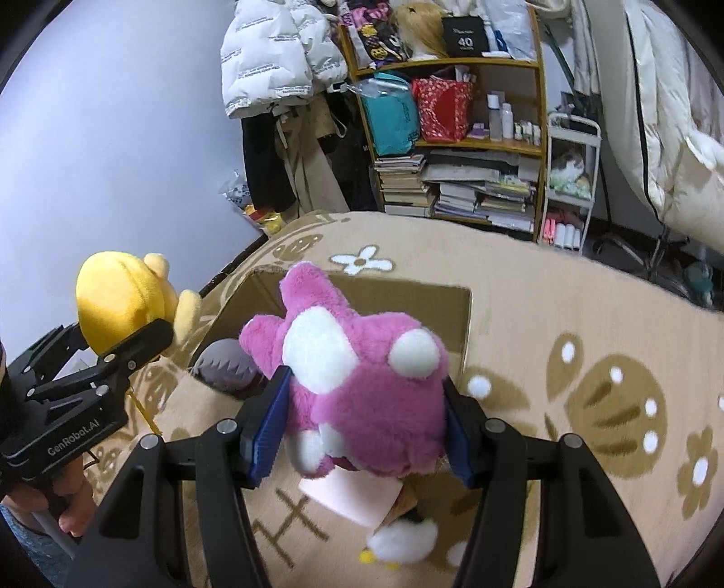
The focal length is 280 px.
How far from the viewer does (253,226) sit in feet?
4.379

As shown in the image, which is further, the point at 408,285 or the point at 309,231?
the point at 309,231

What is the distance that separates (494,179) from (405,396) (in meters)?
1.078

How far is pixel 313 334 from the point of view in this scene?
0.358 feet

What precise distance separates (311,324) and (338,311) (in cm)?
1.2

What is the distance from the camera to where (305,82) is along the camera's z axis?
67.7cm

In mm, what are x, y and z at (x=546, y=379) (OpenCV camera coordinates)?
(209, 89, 253)

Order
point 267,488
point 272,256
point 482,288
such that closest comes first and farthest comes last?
point 267,488 < point 482,288 < point 272,256

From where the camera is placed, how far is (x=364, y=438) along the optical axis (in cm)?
8.4

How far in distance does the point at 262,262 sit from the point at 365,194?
0.812 metres

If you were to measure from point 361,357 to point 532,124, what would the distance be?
112.5 cm

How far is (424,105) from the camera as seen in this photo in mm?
807

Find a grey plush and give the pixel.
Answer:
[226,367]

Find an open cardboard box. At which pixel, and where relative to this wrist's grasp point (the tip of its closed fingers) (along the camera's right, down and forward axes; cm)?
[456,317], offset (8.9, -2.0, 12.2)

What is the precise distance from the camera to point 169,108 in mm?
760

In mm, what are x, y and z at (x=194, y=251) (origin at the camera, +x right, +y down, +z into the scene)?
(-768, -224, 1113)

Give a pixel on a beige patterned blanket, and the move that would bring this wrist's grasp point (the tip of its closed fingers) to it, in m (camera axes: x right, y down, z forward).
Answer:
(565, 317), offset (0.271, -0.013, 0.170)

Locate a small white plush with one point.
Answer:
[403, 542]

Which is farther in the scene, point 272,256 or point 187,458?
point 272,256

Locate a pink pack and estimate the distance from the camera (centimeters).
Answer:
(348, 498), 18.6 centimeters

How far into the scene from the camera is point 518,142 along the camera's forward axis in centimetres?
78.6

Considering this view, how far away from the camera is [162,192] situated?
0.897 meters
